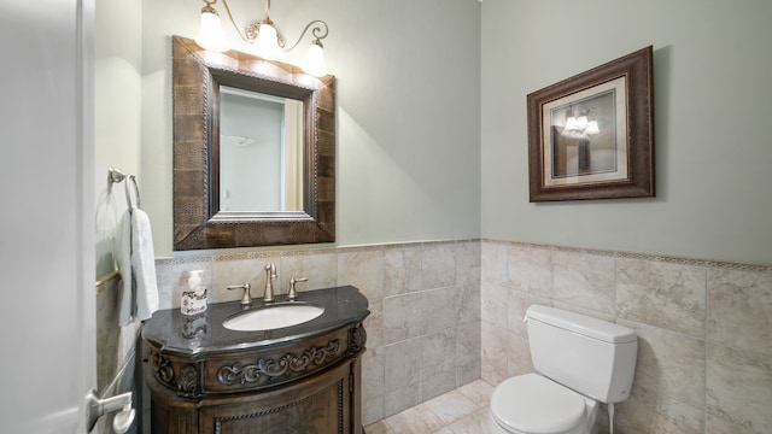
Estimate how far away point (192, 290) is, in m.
1.21
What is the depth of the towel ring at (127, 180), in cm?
94.2
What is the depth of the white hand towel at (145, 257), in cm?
93.6
